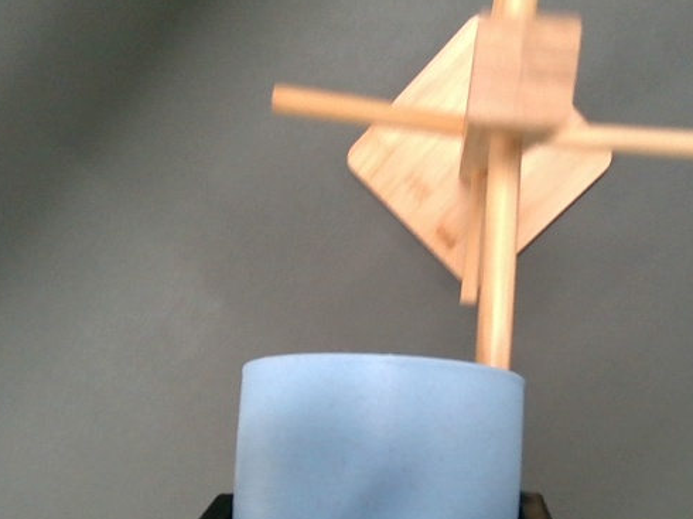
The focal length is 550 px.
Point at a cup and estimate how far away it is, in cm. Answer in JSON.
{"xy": [376, 488], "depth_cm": 10.9}
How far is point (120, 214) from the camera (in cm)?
49.9
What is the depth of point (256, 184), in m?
0.48
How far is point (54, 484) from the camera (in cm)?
56.6
